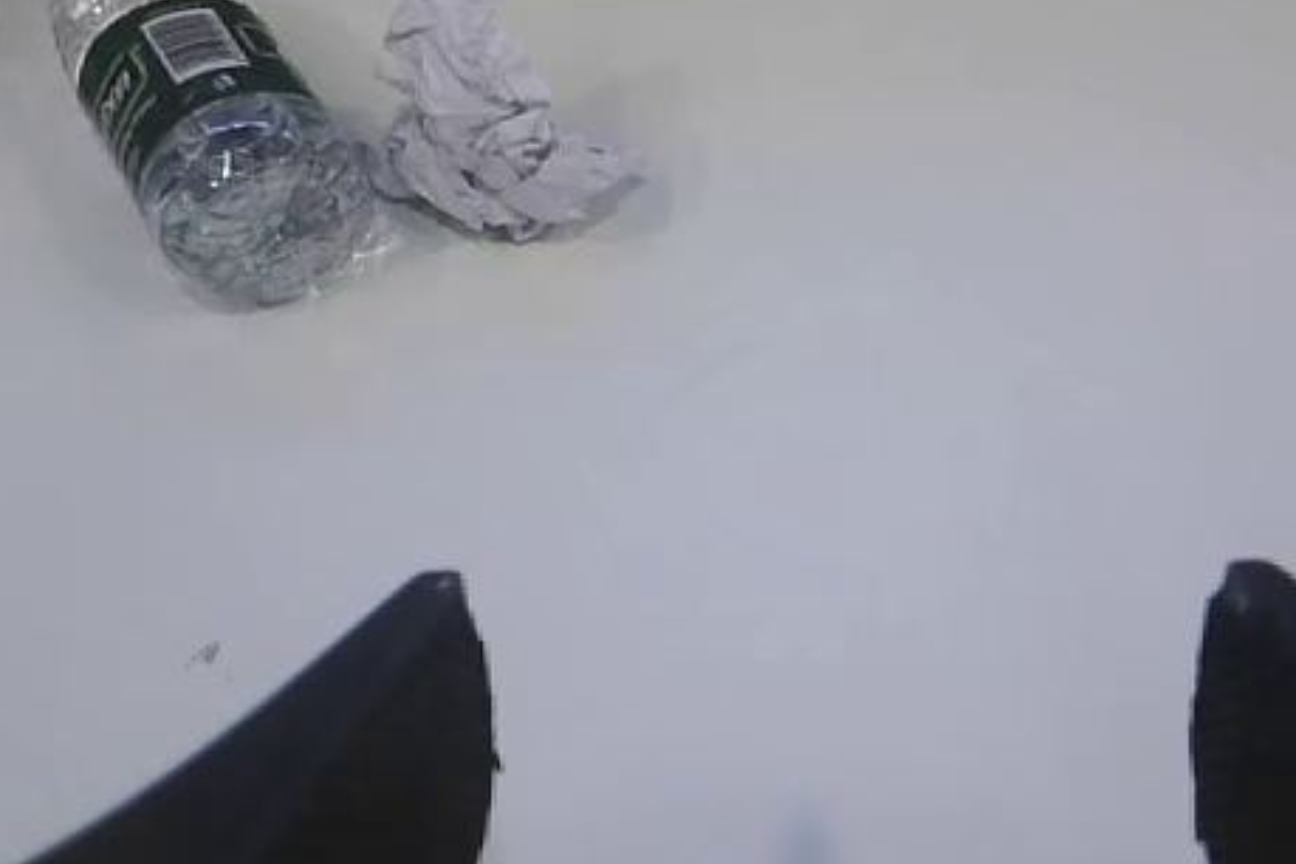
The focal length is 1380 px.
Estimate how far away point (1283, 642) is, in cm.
10.1
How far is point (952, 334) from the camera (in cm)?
43.0
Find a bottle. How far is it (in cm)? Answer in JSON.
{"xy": [199, 114], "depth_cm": 38.7}
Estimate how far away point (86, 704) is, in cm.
33.7
